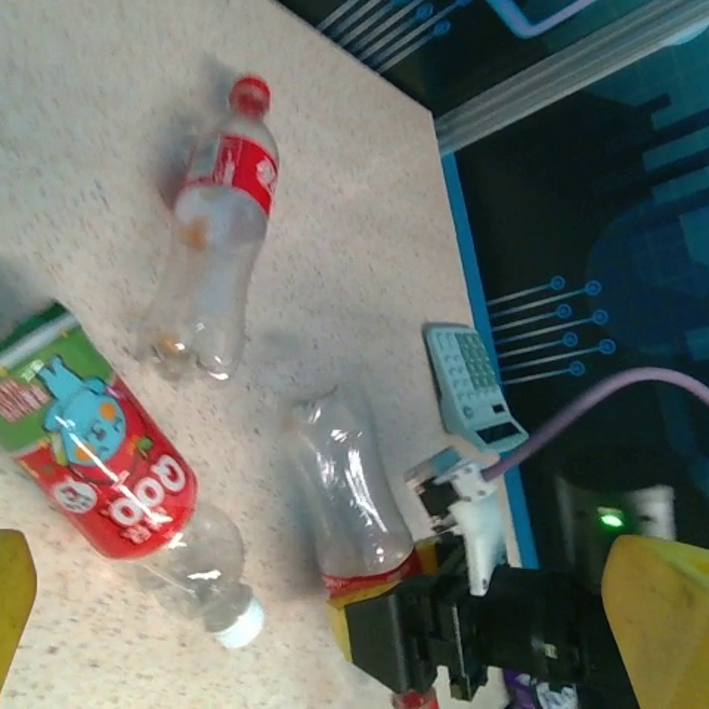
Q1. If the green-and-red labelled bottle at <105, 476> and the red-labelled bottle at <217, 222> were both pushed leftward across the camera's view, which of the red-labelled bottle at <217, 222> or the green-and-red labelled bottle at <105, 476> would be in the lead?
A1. the green-and-red labelled bottle

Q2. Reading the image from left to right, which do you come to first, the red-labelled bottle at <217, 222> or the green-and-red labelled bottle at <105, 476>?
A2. the green-and-red labelled bottle

